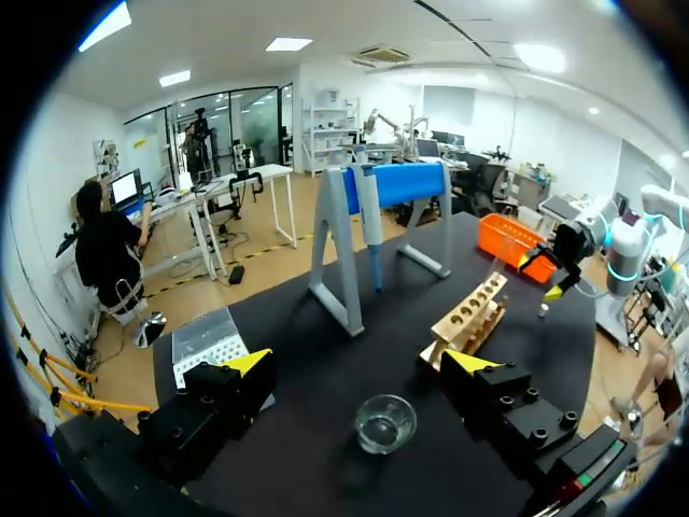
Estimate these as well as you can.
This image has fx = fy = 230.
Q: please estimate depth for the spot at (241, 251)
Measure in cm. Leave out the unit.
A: 203.7
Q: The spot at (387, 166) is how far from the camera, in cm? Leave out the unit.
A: 34.5
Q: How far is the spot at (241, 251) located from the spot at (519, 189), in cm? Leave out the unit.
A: 412.9
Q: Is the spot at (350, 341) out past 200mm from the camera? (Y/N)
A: Y
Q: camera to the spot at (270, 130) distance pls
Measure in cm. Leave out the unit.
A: 467.0
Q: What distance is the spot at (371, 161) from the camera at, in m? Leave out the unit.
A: 4.765
